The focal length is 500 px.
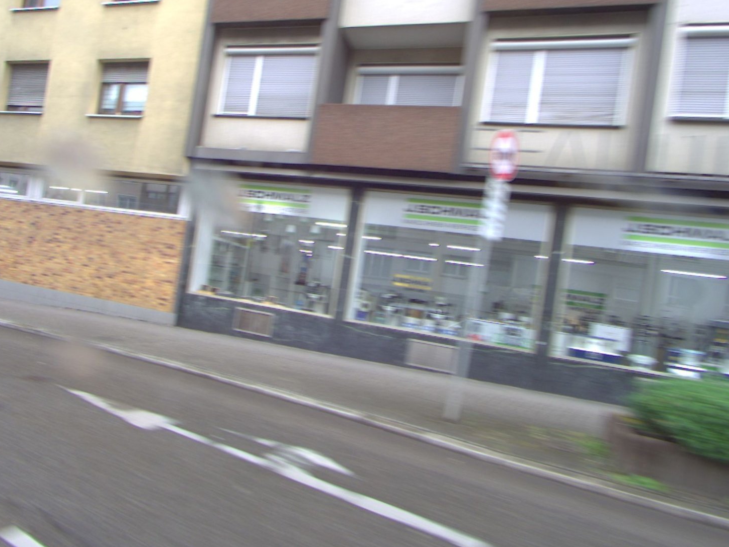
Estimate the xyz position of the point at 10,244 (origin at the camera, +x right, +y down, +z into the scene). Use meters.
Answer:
(-9.74, -0.77, 12.97)

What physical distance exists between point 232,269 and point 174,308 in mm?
2702

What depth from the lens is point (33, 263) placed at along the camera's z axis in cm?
1269

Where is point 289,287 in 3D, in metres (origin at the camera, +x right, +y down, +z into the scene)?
(-2.30, 0.42, 15.06)

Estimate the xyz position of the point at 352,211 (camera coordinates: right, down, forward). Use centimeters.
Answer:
(-25, -123, 1036)

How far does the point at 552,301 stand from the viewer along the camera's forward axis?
30.2 feet

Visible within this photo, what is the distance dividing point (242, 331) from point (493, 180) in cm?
680

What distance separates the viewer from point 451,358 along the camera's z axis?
380 inches

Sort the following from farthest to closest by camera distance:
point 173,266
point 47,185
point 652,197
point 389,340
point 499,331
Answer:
point 47,185 > point 173,266 > point 499,331 > point 389,340 > point 652,197

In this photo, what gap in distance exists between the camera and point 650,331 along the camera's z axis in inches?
409

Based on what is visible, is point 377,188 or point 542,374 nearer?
point 542,374

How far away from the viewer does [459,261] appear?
1854 centimetres

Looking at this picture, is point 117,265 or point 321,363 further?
point 117,265

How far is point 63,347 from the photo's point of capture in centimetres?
781

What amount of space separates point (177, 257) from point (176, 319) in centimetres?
141

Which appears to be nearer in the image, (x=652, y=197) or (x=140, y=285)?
(x=652, y=197)

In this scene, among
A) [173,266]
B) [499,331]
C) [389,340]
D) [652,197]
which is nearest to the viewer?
[652,197]

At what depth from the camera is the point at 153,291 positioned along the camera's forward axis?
11.6 m

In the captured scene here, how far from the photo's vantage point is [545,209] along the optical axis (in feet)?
30.9

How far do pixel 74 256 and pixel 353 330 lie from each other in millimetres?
7758

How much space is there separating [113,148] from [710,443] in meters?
12.3

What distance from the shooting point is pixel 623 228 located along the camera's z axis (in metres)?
9.09

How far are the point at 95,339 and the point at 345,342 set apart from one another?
4718 mm
